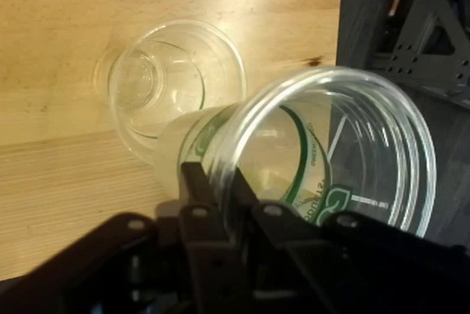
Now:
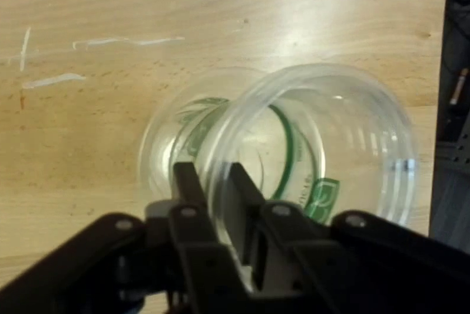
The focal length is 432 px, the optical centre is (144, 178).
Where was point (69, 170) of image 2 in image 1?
[21, 72]
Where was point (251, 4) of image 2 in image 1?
out of view
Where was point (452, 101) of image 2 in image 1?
[390, 13]
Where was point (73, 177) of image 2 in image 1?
[25, 79]
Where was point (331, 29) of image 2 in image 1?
out of view
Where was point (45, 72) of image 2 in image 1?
out of view
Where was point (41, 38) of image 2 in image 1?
out of view
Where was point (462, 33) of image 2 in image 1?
out of view
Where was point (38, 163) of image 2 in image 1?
out of view
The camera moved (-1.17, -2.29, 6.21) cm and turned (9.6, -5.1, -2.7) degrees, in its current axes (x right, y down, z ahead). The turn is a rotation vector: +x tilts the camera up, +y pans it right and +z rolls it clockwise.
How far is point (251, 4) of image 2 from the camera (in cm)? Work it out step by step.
Match in image 1: out of view, so can't triangulate
Depth by eye ≈ 30.8 cm
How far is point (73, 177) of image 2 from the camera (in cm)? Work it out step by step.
Match in image 1: (25, 79)
Lens distortion: small
Corrected for the turn = (25, 79) rotated by (-9.6, 5.1, 2.7) degrees = (71, 150)
Parallax in y = 150 − 177 = -27 px
Pixels from centre = 150 − 178 = -28 px
Depth = (focal length × move down − pixels from centre × move ahead) ÷ parallax = (432 × (-2.29) − (-28) × 6.21) ÷ (-27) = (-989.28 − (-173.88)) ÷ (-27) = -815.4 ÷ (-27) = 30.2 cm
